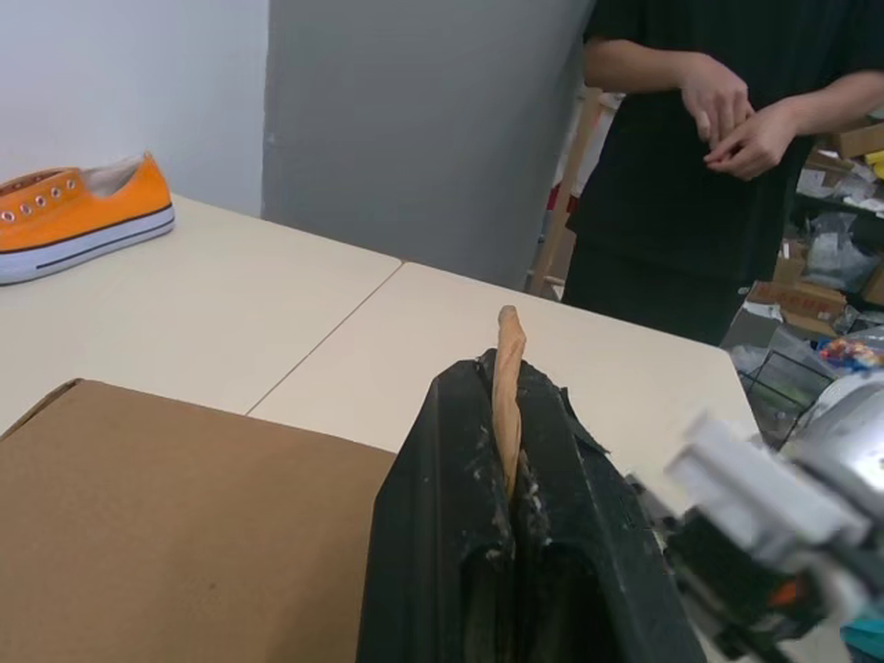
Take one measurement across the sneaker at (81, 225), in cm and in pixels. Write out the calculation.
Actual size ≈ 8.6 cm
Edge pixels: (67, 169), (90, 259)
Size in pixels = √((90 − 67)² + (259 − 169)²) = 93 px
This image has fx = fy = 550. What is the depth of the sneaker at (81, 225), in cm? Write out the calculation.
Depth = focal length × actual size / size in pixels = 550 × 8.6 / 93 = 50.9 cm
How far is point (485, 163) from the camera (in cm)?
92.1
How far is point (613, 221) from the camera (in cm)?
88.2
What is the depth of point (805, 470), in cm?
21.5
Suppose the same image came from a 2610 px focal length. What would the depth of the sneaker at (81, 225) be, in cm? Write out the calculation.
Depth = focal length × actual size / size in pixels = 2610 × 8.6 / 93 = 241.4 cm
